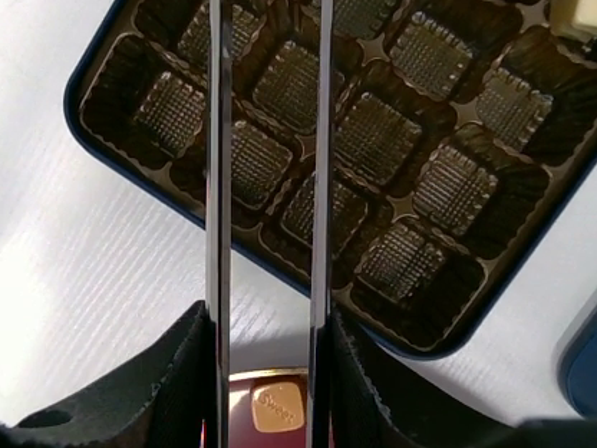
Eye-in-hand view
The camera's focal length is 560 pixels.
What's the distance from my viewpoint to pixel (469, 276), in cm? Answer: Approx. 23.2cm.
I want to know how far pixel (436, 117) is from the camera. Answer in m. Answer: Approx. 0.236m.
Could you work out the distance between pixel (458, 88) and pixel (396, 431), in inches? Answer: Approx. 8.4in.
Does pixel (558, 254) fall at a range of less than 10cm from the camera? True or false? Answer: False.
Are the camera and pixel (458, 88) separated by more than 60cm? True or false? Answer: False.
